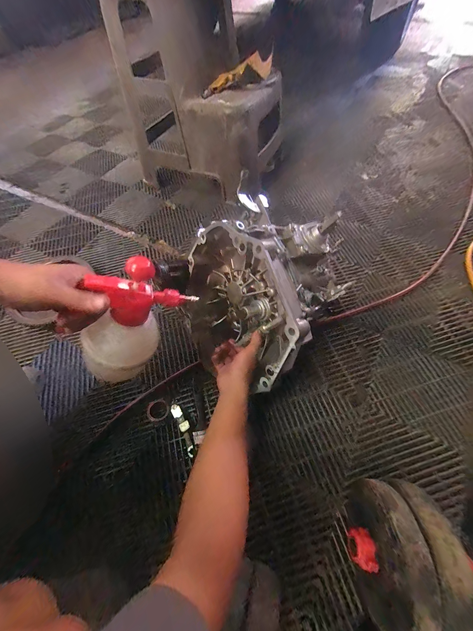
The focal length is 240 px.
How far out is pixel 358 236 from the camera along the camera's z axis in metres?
0.815

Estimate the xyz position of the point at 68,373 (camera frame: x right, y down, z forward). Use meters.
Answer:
(-0.432, 0.149, 0.618)

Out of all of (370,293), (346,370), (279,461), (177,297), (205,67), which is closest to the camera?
(177,297)

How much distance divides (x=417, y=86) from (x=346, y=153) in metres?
0.745

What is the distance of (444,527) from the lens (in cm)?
30.5

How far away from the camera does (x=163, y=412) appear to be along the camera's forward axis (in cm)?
56.4

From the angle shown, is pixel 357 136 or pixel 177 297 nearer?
pixel 177 297

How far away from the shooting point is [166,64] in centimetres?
85.6

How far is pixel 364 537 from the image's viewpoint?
350mm

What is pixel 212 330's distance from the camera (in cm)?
62.1

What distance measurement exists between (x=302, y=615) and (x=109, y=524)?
36.2 cm

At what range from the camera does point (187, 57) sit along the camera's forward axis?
855 millimetres

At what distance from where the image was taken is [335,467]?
19.10 inches

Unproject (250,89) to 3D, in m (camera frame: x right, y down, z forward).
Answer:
(0.044, -0.711, 0.754)

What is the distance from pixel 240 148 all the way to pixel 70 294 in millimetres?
750

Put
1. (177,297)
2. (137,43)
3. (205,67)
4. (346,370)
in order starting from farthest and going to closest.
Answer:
1. (205,67)
2. (137,43)
3. (346,370)
4. (177,297)

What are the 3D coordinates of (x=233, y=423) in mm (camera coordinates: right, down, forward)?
(-4, 160, 356)

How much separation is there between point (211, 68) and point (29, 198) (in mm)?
892

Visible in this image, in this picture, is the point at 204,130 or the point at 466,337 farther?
the point at 204,130

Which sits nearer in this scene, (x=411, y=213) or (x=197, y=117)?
(x=197, y=117)

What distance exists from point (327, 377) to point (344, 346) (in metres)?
0.102

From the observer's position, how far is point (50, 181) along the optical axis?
3.554 feet

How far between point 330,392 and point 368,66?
1.956 m
